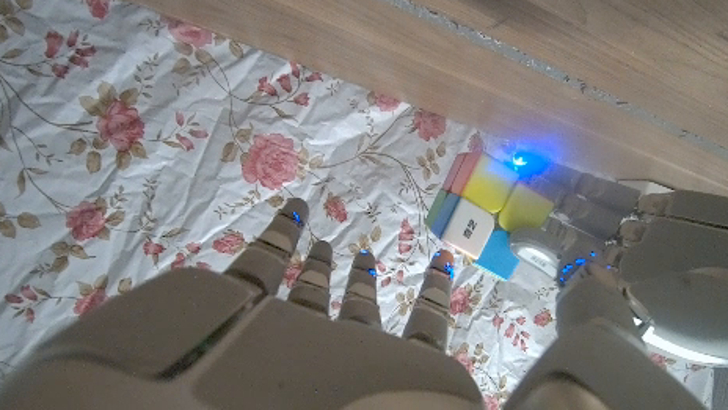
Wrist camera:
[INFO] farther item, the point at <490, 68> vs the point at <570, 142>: The point at <570, 142>.
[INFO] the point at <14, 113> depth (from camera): 49.3cm.
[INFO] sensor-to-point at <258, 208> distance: 55.2cm.
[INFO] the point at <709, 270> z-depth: 17.1cm.
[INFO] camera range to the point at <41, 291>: 50.4cm.
